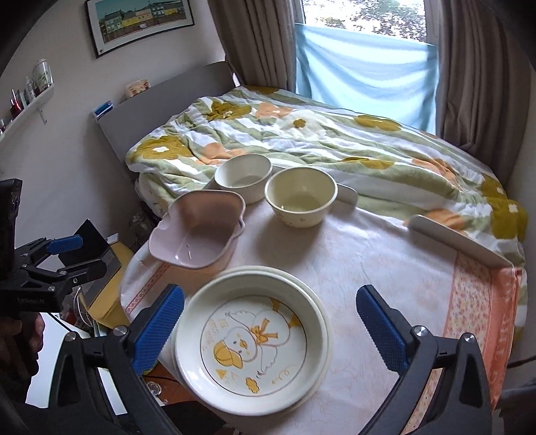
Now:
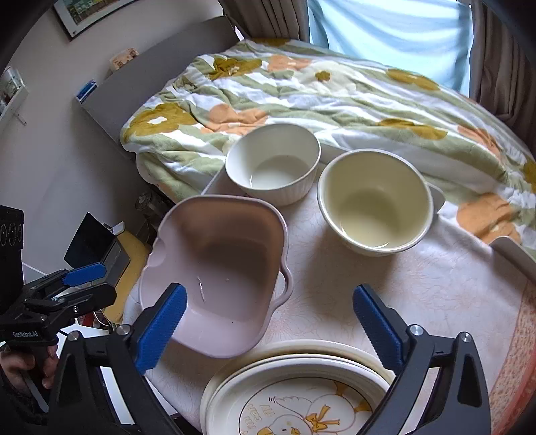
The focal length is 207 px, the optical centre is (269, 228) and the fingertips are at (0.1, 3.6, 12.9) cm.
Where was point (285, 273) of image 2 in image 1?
[240, 223]
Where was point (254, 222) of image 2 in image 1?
[227, 207]
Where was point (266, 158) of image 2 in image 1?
[240, 177]
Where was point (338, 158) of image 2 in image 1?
[281, 171]
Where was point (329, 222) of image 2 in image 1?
[272, 205]
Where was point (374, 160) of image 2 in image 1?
[303, 173]
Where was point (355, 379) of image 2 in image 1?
[286, 292]
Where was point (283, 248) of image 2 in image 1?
[241, 211]
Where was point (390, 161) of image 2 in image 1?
[314, 172]
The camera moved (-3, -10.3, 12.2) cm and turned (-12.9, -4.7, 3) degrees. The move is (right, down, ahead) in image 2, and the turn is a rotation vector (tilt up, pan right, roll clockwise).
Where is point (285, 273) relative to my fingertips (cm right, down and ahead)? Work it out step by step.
Match in image 1: (240, 223)
Lens distortion: small
With the camera's turn undone = (240, 223) rotated by (12.9, 4.7, -3) degrees = (255, 177)
Disparity in y = 177 − 273 = -96 px
Pixels from centre = 177 − 228 = -51 px
Depth = (focal length × move down − pixels from centre × move ahead) ÷ disparity = (207 × (-10.3) − (-51) × 12.2) ÷ (-96) = (-2132.1 − (-622.2)) ÷ (-96) = -1509.9 ÷ (-96) = 15.7 cm
Right of the camera = (x − centre x) × depth ÷ focal length = (285 − 269) × 15.7 ÷ 207 = 1.2 cm
Down from the camera = (y − centre y) × depth ÷ focal length = (273 − 228) × 15.7 ÷ 207 = 3.4 cm
From the fingertips = (right, down, depth) − fingertips = (1.2, 3.4, 15.7) − (0.1, 3.6, 12.9) = (1.1, -0.2, 2.8) cm
Would the fingertips close on that exact spot? no
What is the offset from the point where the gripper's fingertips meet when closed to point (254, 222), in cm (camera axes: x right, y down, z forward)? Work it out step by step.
Match in image 1: (227, 207)
Lens distortion: small
With the camera's turn undone = (227, 207) rotated by (12.9, 4.7, -3) degrees = (241, 161)
Disparity in y = 161 − 222 = -61 px
Pixels from centre = 161 − 228 = -67 px
Depth = (focal length × move down − pixels from centre × move ahead) ÷ disparity = (207 × (-10.3) − (-67) × 12.2) ÷ (-61) = (-2132.1 − (-817.4)) ÷ (-61) = -1314.7 ÷ (-61) = 21.6 cm
Right of the camera = (x − centre x) × depth ÷ focal length = (254 − 269) × 21.6 ÷ 207 = -1.6 cm
Down from the camera = (y − centre y) × depth ÷ focal length = (222 − 228) × 21.6 ÷ 207 = -0.6 cm
From the fingertips = (right, down, depth) − fingertips = (-1.6, -0.6, 21.6) − (0.1, 3.6, 12.9) = (-1.7, -4.2, 8.7) cm
Would the fingertips close on that exact spot? no
